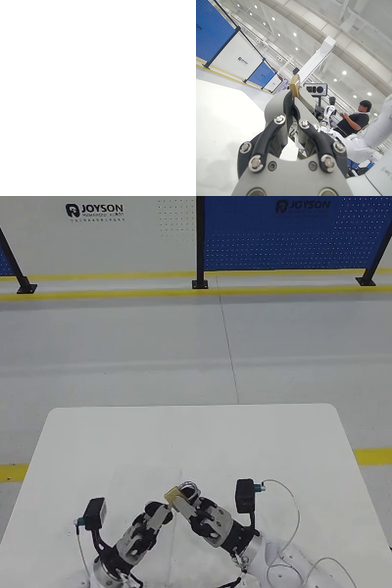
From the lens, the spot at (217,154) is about 23 centimetres away.
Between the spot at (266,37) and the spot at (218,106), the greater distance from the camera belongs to the spot at (266,37).
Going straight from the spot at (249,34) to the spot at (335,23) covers 590 centimetres.
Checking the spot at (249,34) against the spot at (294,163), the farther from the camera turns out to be the spot at (249,34).
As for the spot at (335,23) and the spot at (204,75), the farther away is the spot at (335,23).
